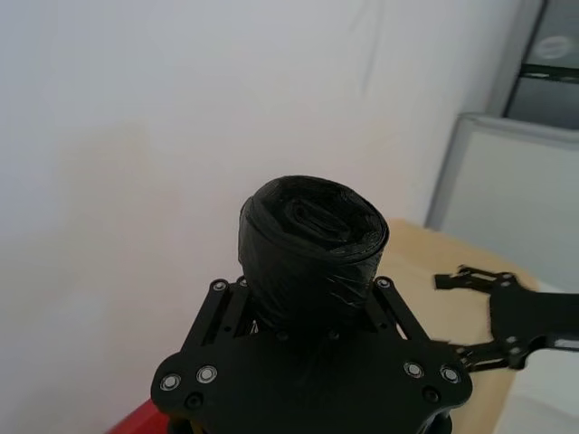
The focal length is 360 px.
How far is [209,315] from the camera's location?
0.139 m

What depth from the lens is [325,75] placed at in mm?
338

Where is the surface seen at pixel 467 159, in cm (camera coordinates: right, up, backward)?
(41.0, 13.5, -81.3)

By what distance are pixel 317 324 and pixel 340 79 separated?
30.0 centimetres

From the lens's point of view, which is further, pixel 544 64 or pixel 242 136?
pixel 544 64

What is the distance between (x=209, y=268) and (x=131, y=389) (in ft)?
0.388

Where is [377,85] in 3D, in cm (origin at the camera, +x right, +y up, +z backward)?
(10.8, 16.1, -42.9)

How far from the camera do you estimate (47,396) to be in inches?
9.26

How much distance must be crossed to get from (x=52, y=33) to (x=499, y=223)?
890mm

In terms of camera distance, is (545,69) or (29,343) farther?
(545,69)

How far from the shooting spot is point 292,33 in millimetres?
282

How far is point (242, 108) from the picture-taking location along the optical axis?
0.273 m

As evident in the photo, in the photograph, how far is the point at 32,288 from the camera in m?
0.199

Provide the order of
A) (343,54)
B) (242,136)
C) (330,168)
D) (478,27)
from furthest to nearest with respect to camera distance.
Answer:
(478,27) → (330,168) → (343,54) → (242,136)

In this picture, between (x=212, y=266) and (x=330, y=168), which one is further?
(x=330, y=168)

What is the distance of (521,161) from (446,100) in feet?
0.816

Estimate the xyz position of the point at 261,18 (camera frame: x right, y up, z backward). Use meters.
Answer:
(-0.020, 0.143, -0.253)

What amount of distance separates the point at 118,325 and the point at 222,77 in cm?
19.2

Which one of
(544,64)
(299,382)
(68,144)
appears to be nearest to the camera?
(299,382)

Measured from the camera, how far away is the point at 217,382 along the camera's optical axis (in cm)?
10.0

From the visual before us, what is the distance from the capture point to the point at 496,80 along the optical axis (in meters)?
0.916

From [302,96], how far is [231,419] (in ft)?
0.938

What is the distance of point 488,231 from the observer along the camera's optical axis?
0.834m
